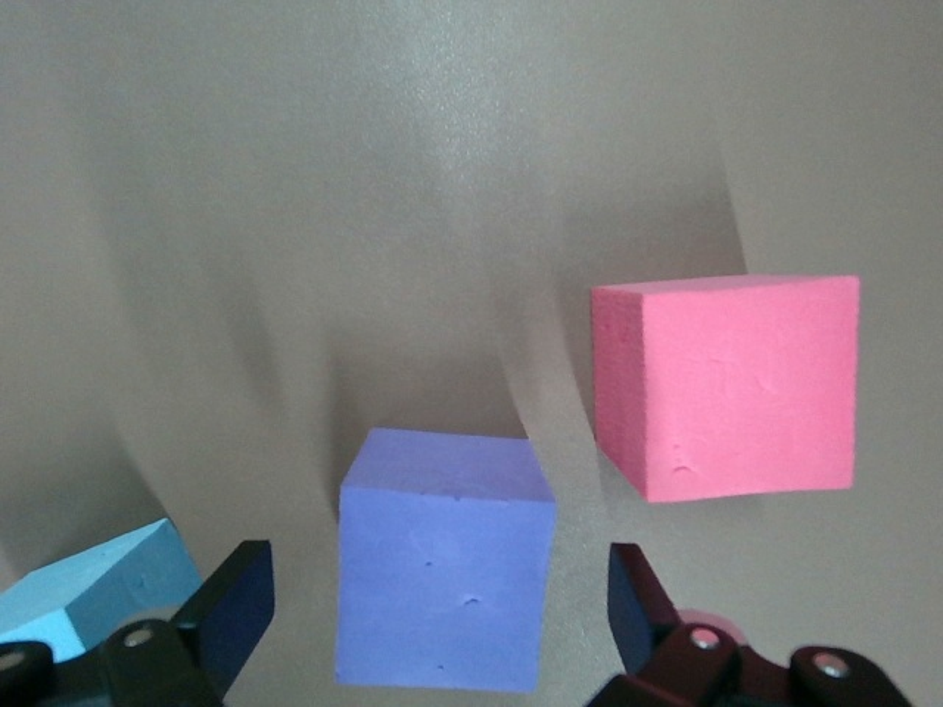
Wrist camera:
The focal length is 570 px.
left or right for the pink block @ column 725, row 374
right
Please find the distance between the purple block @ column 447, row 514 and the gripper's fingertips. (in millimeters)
21
